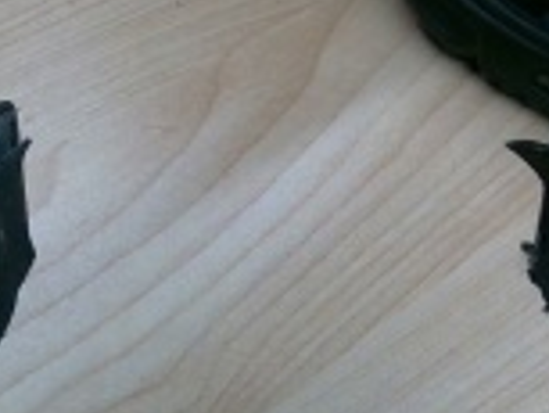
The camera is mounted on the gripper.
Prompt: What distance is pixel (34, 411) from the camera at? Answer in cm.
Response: 17.0 cm

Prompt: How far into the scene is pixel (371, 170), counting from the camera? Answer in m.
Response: 0.211 m

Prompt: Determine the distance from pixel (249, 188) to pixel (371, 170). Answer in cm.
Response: 3.4 cm

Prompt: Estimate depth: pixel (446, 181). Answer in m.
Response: 0.212 m

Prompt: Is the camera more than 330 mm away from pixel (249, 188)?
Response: nope

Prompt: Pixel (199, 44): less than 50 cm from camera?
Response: yep

